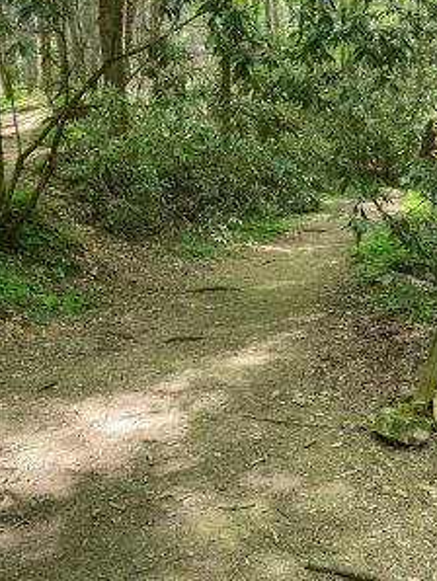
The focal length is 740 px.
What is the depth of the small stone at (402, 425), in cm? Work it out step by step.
Edges: (372, 425), (432, 425)
Actual span ≈ 39.3 cm
Span in the image = 432 - 372 = 60 px
Depth = focal length · actual span / span in the image = 740 · 39.3 / 60 = 484.7 cm
